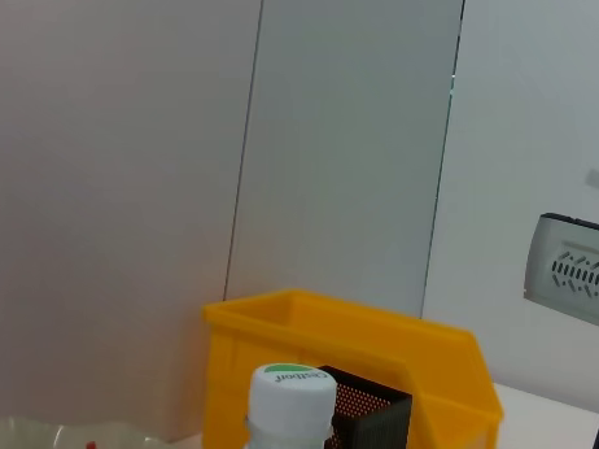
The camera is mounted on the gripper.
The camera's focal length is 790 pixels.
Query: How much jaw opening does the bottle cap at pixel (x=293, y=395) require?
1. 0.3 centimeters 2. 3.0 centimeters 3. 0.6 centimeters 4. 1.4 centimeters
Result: 2
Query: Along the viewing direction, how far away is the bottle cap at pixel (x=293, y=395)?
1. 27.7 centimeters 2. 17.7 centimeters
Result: 1
